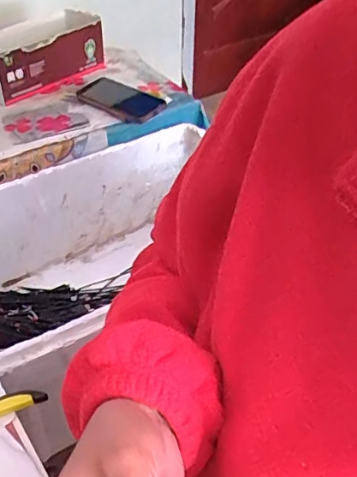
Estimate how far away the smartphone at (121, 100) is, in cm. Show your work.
Edge pixels: (83, 86), (156, 114)
True span across the line of sight ≈ 14.4 cm
Span in the image = √((156 - 83)² + (114 - 86)²) = 78 px
Focal length ≈ 510 px
Distance = focal length · true span / span in the image = 510 · 14.4 / 78 = 94.2 cm
